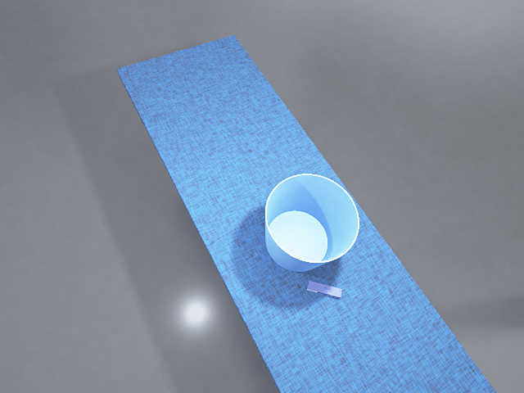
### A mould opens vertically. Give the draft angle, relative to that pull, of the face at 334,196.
6°.

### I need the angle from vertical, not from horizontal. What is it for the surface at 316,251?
90°.

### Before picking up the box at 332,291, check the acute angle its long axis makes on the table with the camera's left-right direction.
13°.

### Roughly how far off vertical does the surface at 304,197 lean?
6°.

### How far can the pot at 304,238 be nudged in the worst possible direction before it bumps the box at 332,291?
1.1 inches.

